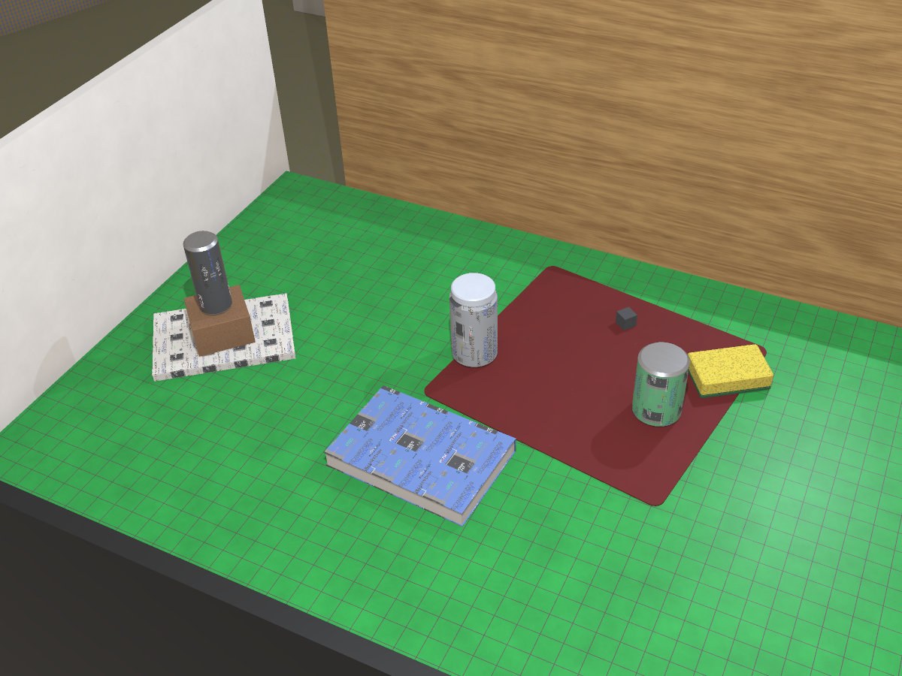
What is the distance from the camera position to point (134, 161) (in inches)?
65.28

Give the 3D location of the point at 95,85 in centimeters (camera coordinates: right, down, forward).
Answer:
(-54.0, -38.3, 153.5)

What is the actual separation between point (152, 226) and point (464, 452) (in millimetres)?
706

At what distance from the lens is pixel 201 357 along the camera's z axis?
5.392 feet

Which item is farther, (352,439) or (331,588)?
(352,439)

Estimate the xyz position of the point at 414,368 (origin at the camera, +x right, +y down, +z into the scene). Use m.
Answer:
(-0.059, 0.049, 1.627)

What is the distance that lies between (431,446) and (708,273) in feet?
2.828

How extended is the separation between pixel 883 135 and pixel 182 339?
1230mm

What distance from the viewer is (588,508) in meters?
1.406

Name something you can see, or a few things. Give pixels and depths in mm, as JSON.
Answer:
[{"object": "box", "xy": [220, 325], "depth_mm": 1619}, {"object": "can", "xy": [660, 384], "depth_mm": 1450}]

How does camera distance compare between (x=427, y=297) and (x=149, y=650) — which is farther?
(x=427, y=297)

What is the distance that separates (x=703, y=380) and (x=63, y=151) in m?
1.021

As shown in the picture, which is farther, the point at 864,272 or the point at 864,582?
the point at 864,272

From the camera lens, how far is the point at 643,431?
150.6cm

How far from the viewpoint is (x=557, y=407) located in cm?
154.9

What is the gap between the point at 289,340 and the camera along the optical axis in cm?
166.6

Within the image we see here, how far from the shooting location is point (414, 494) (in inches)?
55.35

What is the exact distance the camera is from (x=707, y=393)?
1.547 m
